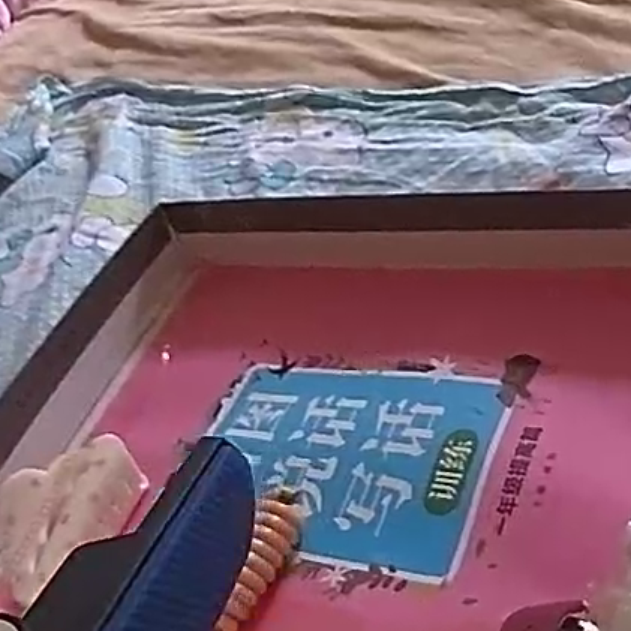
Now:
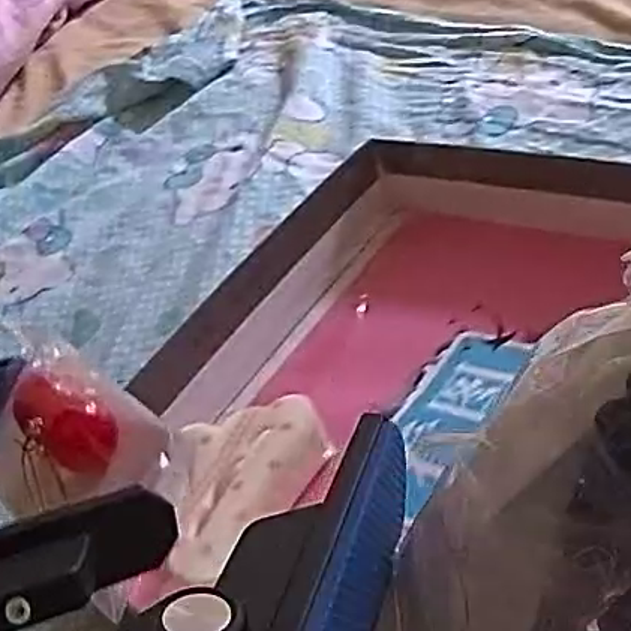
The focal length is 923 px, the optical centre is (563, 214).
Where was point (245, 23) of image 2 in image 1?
[53, 113]
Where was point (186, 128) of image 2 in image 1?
[6, 216]
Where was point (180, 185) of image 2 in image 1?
[4, 269]
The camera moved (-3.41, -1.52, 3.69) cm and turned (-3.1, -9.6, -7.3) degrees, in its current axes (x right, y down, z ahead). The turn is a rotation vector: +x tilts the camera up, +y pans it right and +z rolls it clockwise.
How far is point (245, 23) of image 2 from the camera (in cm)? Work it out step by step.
Match in image 1: (53, 113)
Lens distortion: too large to triangulate
Depth by eye ≈ 65.8 cm
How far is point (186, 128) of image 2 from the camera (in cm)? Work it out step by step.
Match in image 1: (6, 216)
Lens distortion: too large to triangulate
Depth by eye ≈ 55.9 cm
